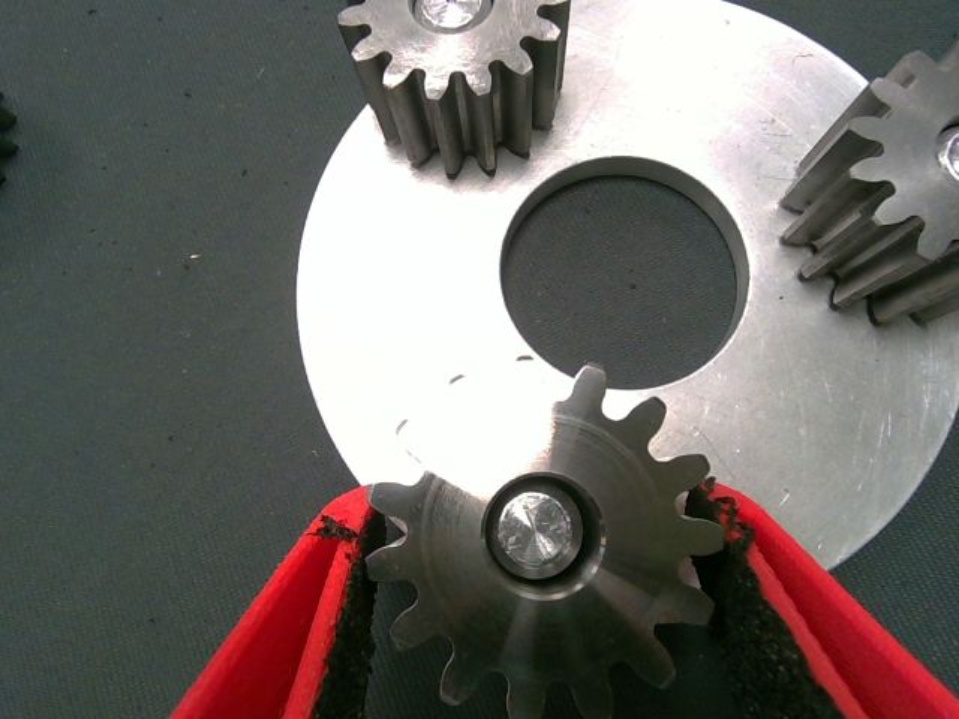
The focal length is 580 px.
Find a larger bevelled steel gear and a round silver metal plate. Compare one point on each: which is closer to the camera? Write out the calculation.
Larger bevelled steel gear: at (547, 545), depth ≈ 7.6 cm
Round silver metal plate: at (820, 412), depth ≈ 11.0 cm
Depths: 7.6 < 11.0
Answer: larger bevelled steel gear
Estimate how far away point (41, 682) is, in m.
0.114
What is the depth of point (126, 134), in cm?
14.0
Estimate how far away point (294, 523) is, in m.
0.119
